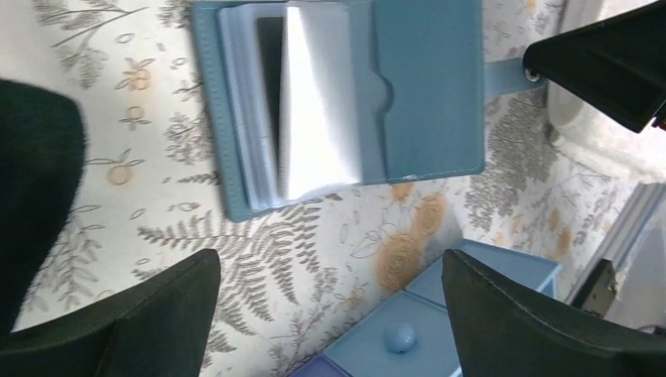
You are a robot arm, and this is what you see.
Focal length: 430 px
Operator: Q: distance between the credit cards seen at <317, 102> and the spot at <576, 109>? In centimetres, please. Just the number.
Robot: 24.2
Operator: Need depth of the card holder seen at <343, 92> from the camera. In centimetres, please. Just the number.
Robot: 22.7
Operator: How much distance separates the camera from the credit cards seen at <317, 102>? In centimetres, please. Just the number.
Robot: 21.6
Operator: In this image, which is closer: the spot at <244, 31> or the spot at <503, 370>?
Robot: spot at <503, 370>
